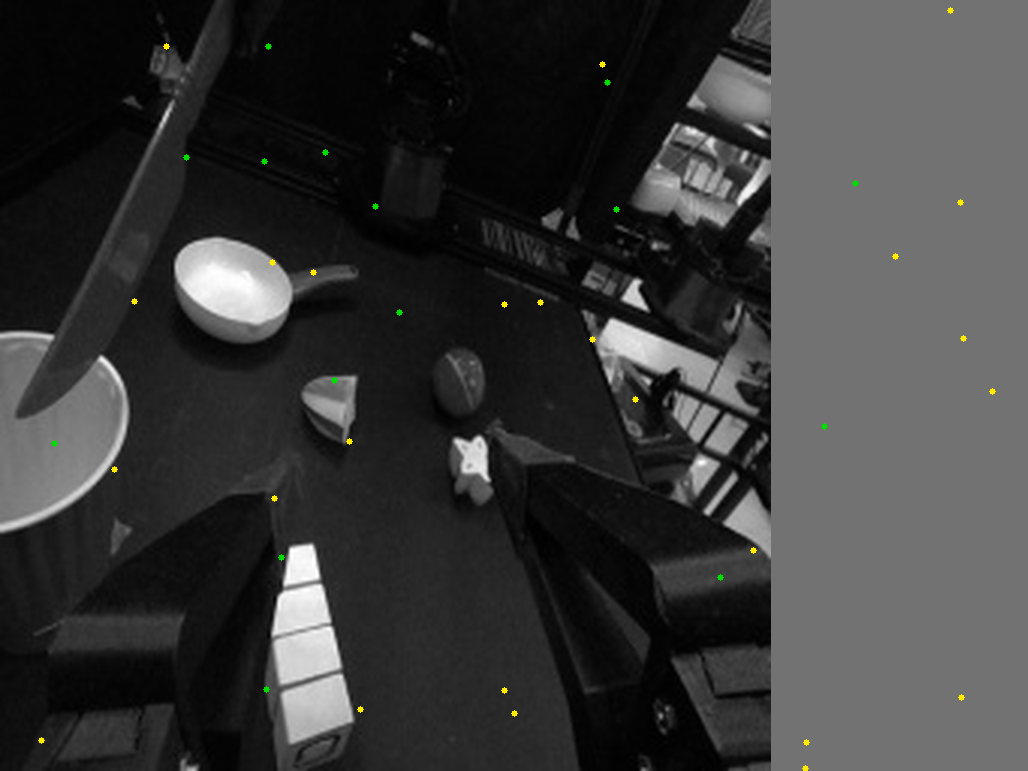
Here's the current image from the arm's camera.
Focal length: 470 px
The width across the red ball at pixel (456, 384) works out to 50 mm.
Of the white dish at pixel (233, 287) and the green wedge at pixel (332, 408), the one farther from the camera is the white dish.
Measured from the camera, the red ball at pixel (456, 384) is 491 mm away.
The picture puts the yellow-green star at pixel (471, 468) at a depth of 435 mm.
